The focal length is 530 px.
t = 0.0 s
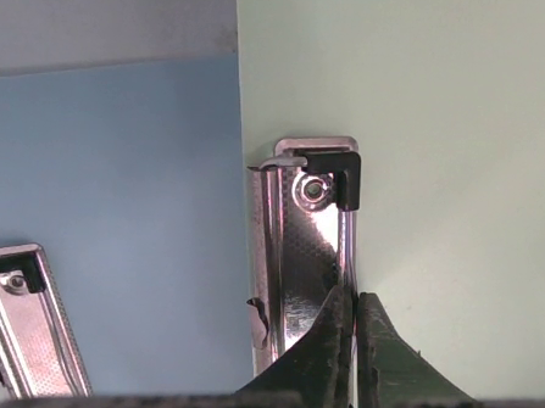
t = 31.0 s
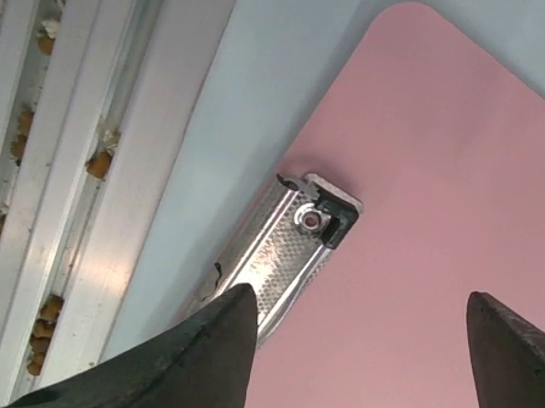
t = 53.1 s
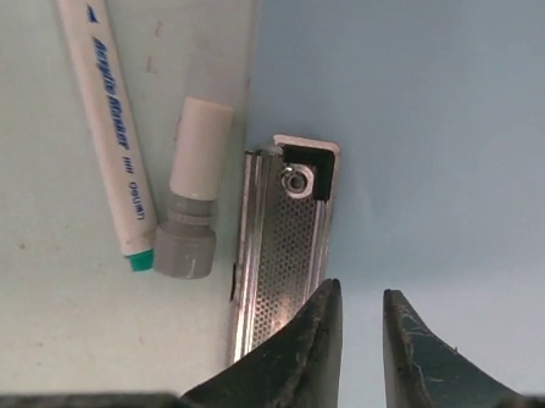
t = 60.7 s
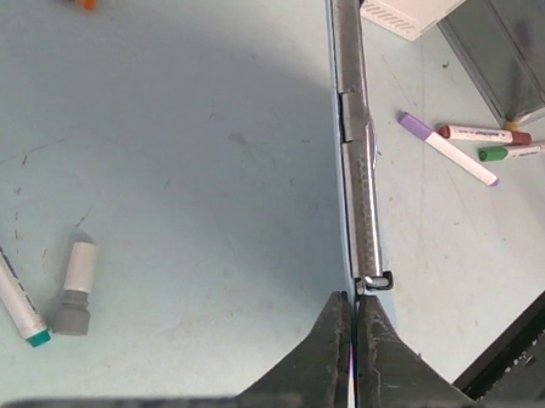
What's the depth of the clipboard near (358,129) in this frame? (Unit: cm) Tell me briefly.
About 14.0 centimeters.
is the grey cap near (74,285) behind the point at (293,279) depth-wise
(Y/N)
N.
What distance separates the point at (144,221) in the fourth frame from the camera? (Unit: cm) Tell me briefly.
36.7 centimeters from the camera.
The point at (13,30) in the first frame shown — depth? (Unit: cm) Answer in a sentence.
The camera is 19.3 centimeters from the point at (13,30) in the first frame shown.
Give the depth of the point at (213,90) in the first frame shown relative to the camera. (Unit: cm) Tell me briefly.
Roughly 19.6 centimeters from the viewpoint.
